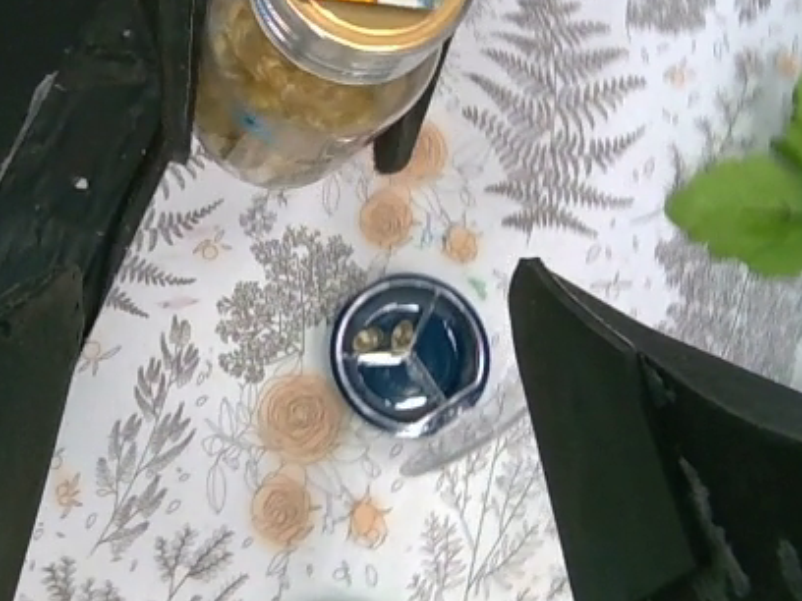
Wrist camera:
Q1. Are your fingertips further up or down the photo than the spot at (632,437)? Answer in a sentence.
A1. In the photo, the fingertips appear further up.

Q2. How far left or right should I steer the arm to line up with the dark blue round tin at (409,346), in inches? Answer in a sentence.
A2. Compared with the fingertips, the dark blue round tin at (409,346) sits off to the side by 2.0 inches right.

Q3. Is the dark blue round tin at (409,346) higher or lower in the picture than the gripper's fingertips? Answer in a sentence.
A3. The dark blue round tin at (409,346) is lower in the picture.

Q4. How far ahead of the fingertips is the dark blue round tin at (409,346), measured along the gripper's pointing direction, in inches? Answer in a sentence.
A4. For the fingertips to be even with the dark blue round tin at (409,346), the arm must advance 3.8 inches.

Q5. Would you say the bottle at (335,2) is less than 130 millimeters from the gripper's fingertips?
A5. yes

